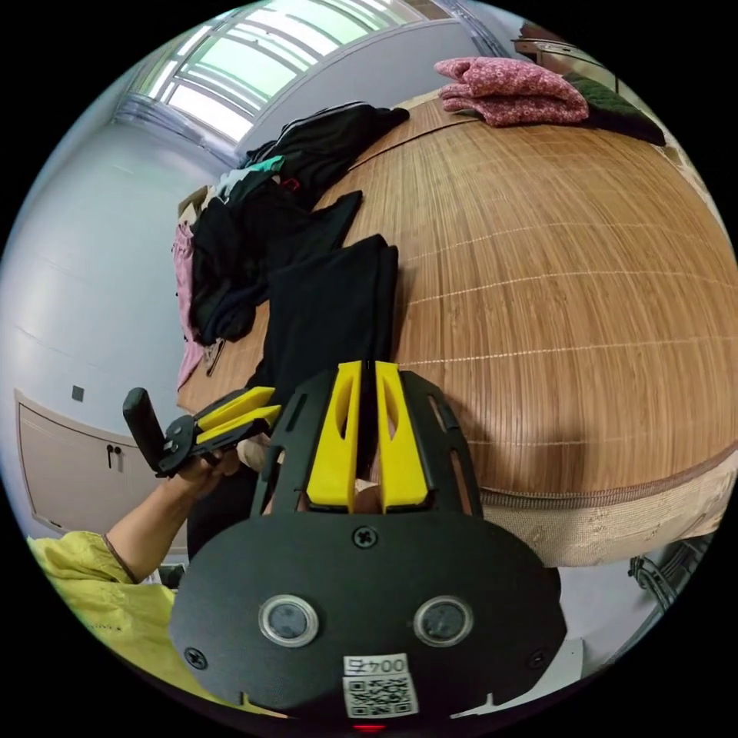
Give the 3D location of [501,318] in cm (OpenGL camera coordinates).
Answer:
(12.8, 5.5, -17.7)

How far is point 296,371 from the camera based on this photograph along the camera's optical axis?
11.14 inches

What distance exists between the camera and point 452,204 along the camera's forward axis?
251 mm

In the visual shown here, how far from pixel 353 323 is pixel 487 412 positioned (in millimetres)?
176

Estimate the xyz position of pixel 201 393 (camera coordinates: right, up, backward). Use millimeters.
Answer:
(-685, -75, -714)

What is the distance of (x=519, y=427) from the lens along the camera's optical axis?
0.477 feet

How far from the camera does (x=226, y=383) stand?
54.1cm

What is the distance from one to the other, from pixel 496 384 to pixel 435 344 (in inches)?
2.96

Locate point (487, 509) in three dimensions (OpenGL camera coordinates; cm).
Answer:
(10.0, -11.1, -14.1)

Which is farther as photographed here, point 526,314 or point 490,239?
point 490,239

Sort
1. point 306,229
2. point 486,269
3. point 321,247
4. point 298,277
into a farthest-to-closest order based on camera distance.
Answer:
point 306,229 > point 321,247 > point 298,277 > point 486,269

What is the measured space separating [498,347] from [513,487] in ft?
0.400

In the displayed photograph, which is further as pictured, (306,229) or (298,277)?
(306,229)

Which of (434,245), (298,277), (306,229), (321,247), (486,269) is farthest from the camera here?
(306,229)

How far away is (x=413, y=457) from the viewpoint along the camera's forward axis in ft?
0.235

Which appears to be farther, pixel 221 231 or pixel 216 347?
pixel 216 347

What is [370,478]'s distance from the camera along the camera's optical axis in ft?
0.695

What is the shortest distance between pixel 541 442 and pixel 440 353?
0.125m

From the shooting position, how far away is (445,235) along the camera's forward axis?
0.801 feet

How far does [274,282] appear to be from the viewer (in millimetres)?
324

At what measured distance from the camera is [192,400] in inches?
31.43

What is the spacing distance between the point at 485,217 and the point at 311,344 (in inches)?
11.52

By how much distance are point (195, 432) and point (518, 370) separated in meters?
0.406
